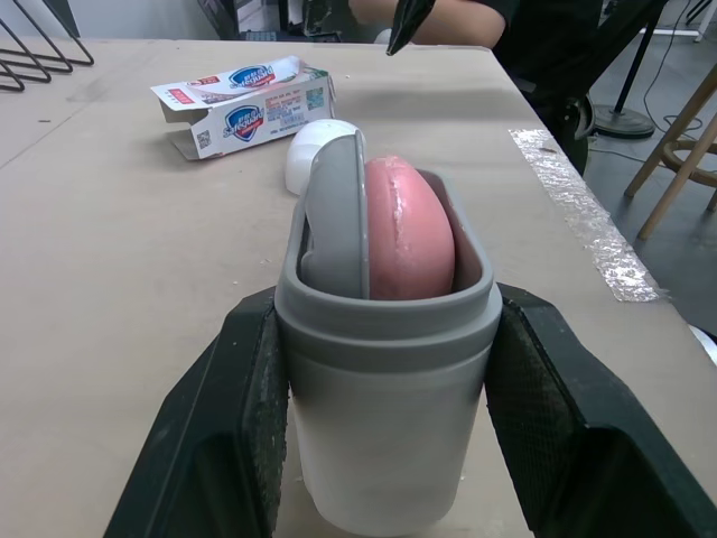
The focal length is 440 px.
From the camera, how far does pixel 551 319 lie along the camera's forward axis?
7.5 cm

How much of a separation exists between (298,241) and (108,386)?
4.92 inches

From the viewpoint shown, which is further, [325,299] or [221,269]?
[221,269]

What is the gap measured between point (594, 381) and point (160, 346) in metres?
0.164

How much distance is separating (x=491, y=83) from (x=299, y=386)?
0.445 metres

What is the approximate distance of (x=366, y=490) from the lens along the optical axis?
91mm

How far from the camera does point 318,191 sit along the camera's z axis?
8.5cm

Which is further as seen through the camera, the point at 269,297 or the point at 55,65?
the point at 55,65

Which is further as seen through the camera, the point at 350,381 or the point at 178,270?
the point at 178,270

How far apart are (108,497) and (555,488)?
0.430 ft

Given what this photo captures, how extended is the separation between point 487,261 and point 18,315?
8.13 inches

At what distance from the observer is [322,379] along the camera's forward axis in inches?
2.98

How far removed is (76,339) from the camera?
0.180 meters

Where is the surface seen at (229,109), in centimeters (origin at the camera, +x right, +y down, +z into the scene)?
(-8.6, -10.3, 28.7)

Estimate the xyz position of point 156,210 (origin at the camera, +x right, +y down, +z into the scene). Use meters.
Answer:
(-0.118, -0.033, 0.252)

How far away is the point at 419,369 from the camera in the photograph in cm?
7.1

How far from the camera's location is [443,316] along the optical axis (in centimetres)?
6.8

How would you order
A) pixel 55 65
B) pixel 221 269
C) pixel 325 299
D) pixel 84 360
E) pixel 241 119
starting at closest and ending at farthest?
1. pixel 325 299
2. pixel 84 360
3. pixel 221 269
4. pixel 241 119
5. pixel 55 65

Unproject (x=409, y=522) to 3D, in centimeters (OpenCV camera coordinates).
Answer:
(1.1, 5.8, 9.9)

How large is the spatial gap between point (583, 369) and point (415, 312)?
0.086 ft

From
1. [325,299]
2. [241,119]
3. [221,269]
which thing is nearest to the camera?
[325,299]

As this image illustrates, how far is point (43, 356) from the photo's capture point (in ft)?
0.568

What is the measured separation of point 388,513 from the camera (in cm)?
9.5
